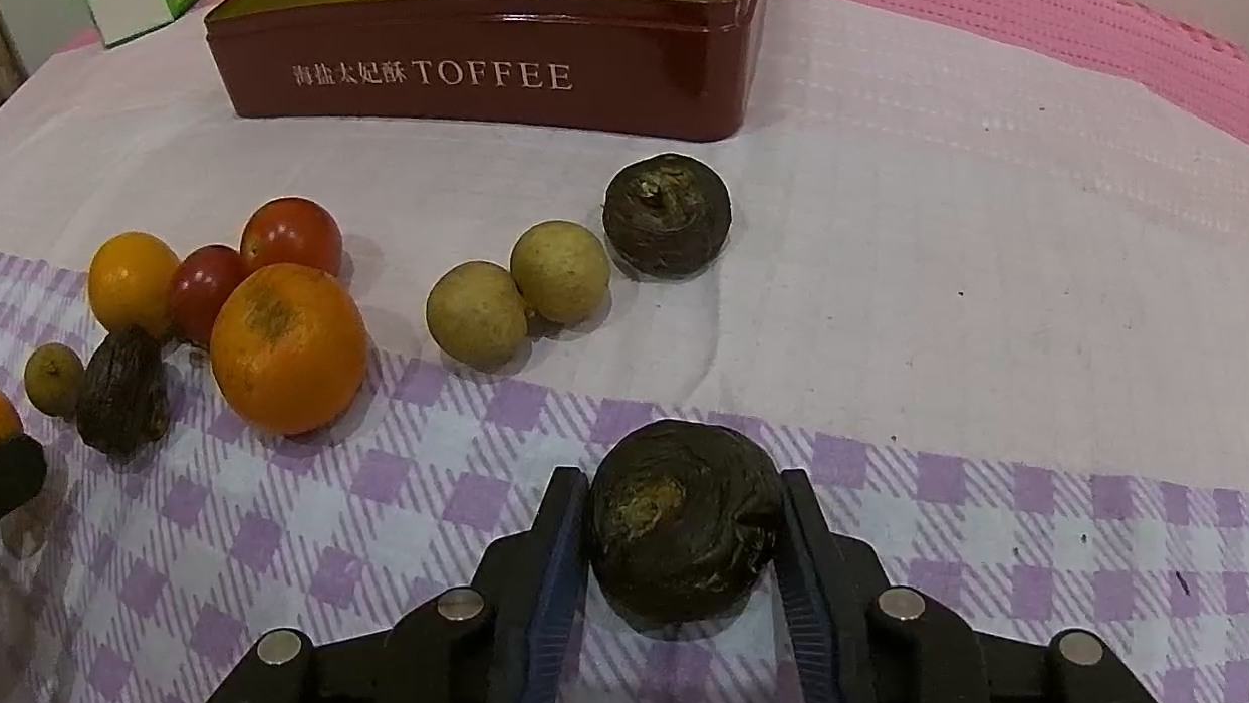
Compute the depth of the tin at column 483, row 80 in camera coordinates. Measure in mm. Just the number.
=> 191
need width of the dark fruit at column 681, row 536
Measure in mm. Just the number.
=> 33
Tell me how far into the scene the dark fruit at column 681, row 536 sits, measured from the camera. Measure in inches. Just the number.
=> 3.8
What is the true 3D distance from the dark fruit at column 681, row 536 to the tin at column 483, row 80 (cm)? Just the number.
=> 16.5
